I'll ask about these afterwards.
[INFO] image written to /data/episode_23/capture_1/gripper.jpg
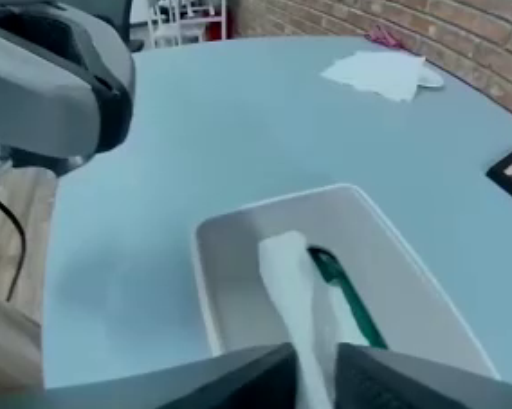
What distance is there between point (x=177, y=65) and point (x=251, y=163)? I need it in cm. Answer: Straight line: 36.5 centimetres.
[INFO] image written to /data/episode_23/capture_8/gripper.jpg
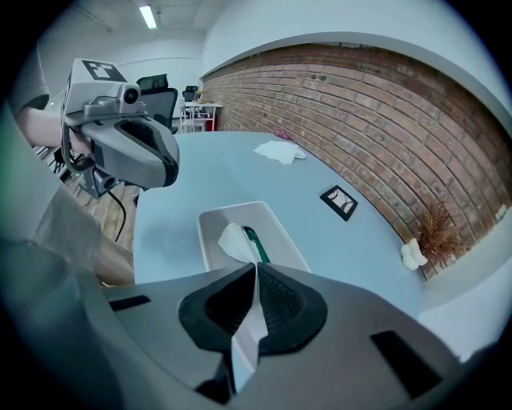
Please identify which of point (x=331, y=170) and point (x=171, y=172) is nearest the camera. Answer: It's point (x=171, y=172).
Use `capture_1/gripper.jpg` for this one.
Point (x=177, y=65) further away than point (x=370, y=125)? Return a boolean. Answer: true
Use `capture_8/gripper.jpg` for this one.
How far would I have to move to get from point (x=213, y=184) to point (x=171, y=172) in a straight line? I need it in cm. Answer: Around 24.6 centimetres.
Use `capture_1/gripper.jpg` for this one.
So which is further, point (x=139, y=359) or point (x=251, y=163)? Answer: Looks like point (x=251, y=163).
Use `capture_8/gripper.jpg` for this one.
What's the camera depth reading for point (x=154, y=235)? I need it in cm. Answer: Somewhere near 19.4 centimetres.
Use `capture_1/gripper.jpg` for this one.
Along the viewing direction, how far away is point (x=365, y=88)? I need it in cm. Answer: That's 44.0 centimetres.
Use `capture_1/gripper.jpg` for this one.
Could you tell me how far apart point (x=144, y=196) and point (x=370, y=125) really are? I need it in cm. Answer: That's roughly 30.5 centimetres.
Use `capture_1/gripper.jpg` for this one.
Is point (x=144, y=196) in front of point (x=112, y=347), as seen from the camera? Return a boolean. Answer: false
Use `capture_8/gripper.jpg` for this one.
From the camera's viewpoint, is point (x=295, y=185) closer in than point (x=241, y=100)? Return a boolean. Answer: true
